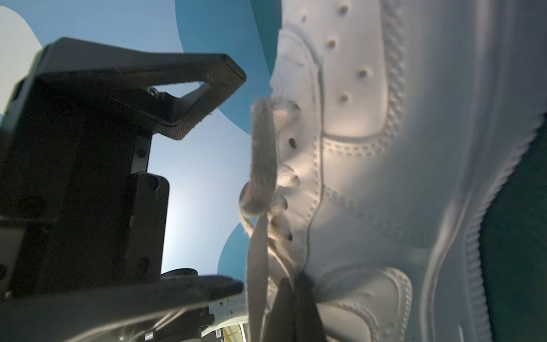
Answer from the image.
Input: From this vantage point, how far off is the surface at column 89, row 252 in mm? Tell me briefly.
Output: About 120 millimeters.
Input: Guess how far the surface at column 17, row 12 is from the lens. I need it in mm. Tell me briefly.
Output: Depth: 560 millimeters.
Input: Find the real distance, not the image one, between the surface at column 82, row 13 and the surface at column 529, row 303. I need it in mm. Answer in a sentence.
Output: It's about 835 millimeters.
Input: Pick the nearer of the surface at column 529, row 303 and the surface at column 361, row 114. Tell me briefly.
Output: Closer: the surface at column 361, row 114
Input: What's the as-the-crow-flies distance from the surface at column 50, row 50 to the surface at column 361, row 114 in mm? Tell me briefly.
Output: About 129 millimeters.
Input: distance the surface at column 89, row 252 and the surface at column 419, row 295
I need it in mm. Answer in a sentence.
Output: They're about 144 millimeters apart.
